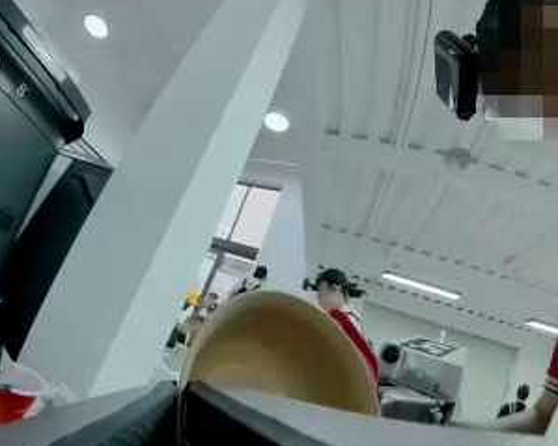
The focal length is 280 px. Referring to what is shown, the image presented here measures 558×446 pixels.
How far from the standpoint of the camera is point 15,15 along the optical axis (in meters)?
0.272

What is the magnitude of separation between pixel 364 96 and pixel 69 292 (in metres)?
2.362

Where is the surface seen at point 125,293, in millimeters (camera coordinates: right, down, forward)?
(-280, 135, 463)

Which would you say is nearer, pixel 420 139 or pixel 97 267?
pixel 97 267

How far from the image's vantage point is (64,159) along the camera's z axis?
772mm

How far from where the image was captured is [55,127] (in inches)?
19.32

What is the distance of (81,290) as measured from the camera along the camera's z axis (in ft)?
1.558

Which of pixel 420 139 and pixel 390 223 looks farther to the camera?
pixel 390 223

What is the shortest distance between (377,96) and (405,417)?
2.382 metres

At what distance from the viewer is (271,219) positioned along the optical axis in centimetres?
630.0

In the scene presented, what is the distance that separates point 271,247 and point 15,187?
5628 millimetres

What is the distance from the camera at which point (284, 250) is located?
5.919 m

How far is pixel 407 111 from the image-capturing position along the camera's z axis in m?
2.222

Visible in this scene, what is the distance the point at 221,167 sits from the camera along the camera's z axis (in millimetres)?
685

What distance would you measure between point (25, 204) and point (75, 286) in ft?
0.749

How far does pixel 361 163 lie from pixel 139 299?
254.8cm

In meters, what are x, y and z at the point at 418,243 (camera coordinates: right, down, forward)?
(1.867, 0.248, 3.859)

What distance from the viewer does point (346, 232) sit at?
13.970 feet

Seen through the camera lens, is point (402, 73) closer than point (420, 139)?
Yes

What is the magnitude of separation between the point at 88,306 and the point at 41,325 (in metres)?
0.148

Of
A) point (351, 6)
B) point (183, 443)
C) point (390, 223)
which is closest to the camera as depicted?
point (183, 443)

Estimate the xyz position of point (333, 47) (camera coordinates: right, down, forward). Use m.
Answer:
(0.432, -1.191, 1.884)

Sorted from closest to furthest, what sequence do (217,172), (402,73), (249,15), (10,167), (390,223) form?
(10,167) < (217,172) < (249,15) < (402,73) < (390,223)
